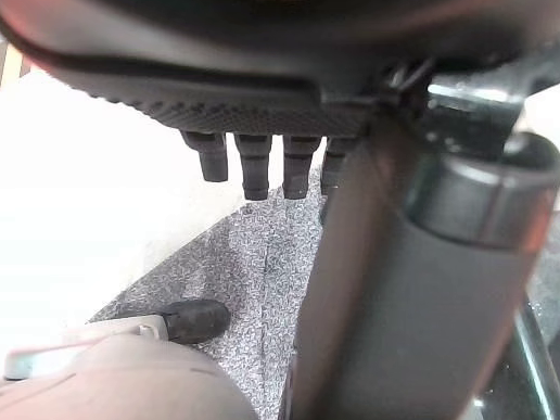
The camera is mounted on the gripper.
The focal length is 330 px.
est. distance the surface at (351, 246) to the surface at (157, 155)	23.8 inches
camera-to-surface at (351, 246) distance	2.7 inches
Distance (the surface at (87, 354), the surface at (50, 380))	1.3 inches
